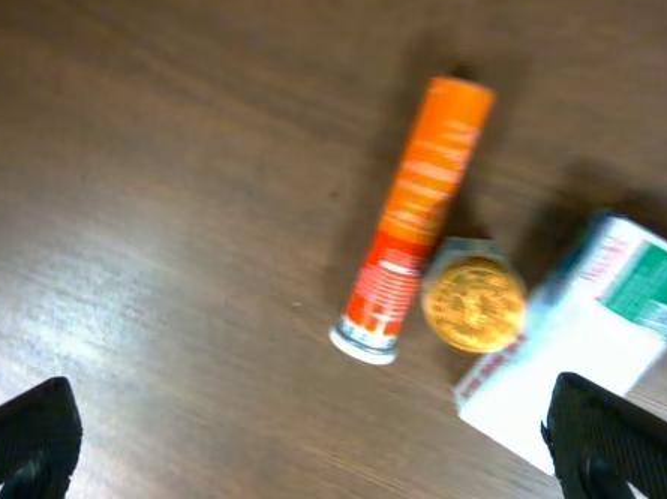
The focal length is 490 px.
Starting at the gripper's fingertips, how far do you go along each camera axis (x right, y down, z forward) to get to the orange bottle? Answer in cm as x, y, z.
(6.1, -8.9, 11.4)

